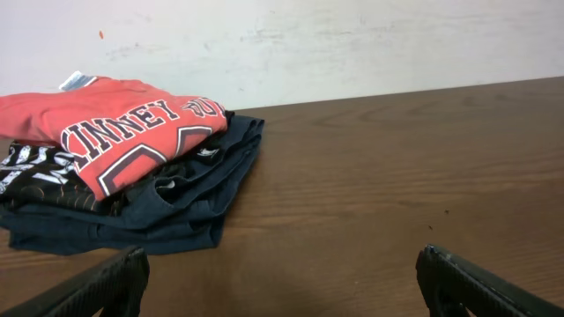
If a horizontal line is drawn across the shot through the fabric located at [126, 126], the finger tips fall below it.
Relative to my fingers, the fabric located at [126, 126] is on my left.
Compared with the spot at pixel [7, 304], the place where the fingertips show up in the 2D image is higher.
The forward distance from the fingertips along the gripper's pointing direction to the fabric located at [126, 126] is 21.1 centimeters.
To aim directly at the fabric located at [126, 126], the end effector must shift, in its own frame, down.
